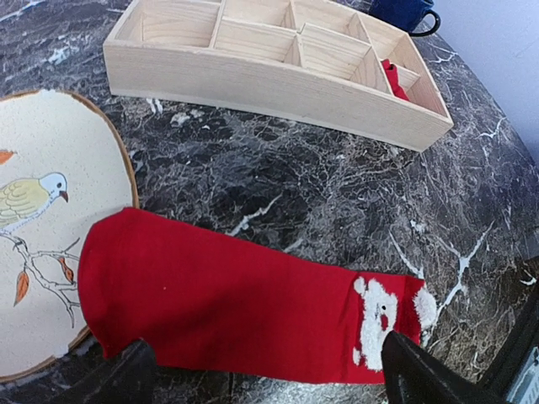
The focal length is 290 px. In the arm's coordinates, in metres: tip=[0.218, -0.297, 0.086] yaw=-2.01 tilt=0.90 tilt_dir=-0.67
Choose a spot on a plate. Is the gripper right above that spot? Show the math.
Plate: at (50, 252)
Where the gripper would land: (234, 346)
Error right in the picture ≈ -0.115 m
Error up in the picture ≈ 0.043 m
Picture right, in the arm's axes = (cos(yaw), sin(yaw)) = (cos(-2.01), sin(-2.01)) = (-0.425, -0.905)
Picture up, in the arm's axes = (-sin(yaw), cos(yaw)) = (0.905, -0.425)
Move = error right * picture right + error up * picture up = -0.115 * (-0.425, -0.905) + 0.043 * (0.905, -0.425) = (0.088, 0.086) m
Goal = tip + move = (0.218, -0.297) + (0.088, 0.086) = (0.306, -0.211) m
Length of the move = sqrt(0.088^2 + 0.086^2) = 0.123 m
Lined up (within 0.02 m)? 0.123 >= 0.02, so no
